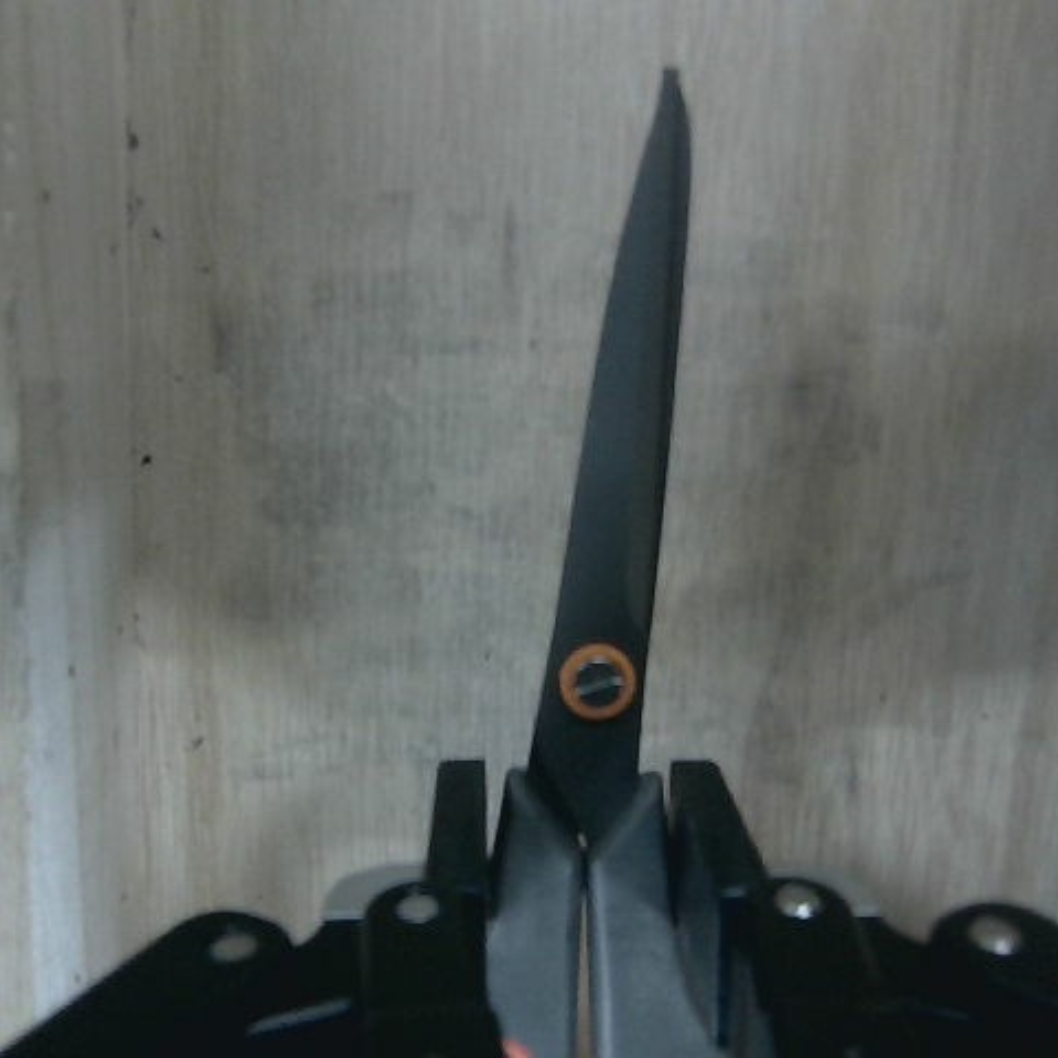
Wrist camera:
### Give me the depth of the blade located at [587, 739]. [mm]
139

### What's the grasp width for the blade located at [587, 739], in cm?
1.1

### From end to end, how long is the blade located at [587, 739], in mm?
95

